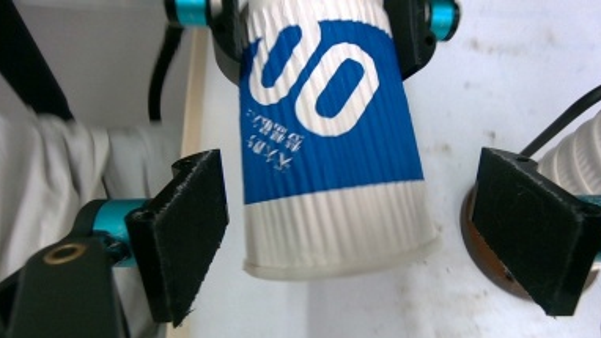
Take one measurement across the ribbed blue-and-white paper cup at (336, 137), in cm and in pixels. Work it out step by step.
Actual span: about 5.5 cm
Endpoints: (243, 141), (413, 135)
Span in the image = sqrt((413 - 243)^2 + (141 - 135)^2) = 170 px
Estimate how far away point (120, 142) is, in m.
0.36
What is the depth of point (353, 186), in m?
0.10
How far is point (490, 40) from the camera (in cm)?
37.6
